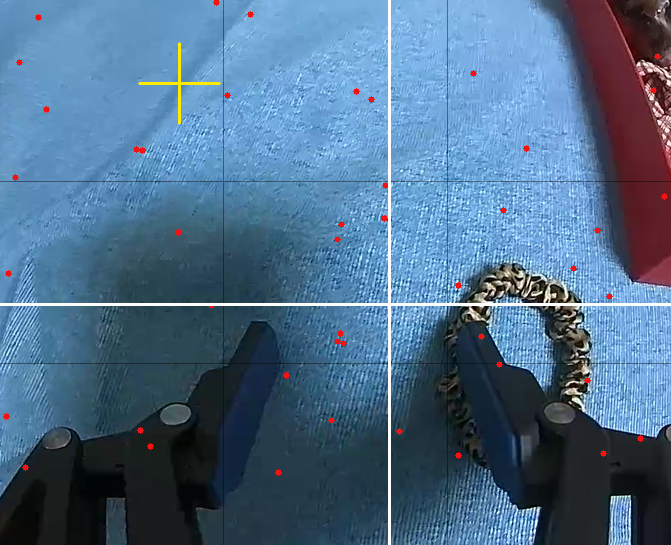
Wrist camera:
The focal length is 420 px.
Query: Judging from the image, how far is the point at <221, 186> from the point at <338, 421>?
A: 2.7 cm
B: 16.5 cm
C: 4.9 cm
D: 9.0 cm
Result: D: 9.0 cm
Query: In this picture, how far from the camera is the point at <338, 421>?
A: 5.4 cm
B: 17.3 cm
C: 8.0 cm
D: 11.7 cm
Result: D: 11.7 cm
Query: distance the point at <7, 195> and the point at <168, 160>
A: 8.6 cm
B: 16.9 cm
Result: A: 8.6 cm
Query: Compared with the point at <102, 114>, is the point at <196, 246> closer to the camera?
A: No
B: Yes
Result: B: Yes
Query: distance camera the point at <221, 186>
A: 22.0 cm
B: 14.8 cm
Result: B: 14.8 cm
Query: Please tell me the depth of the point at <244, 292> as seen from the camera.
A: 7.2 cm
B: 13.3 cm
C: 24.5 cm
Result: B: 13.3 cm
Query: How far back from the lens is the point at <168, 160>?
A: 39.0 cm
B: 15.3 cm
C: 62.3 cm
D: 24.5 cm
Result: B: 15.3 cm
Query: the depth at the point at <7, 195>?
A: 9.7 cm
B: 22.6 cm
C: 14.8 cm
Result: C: 14.8 cm
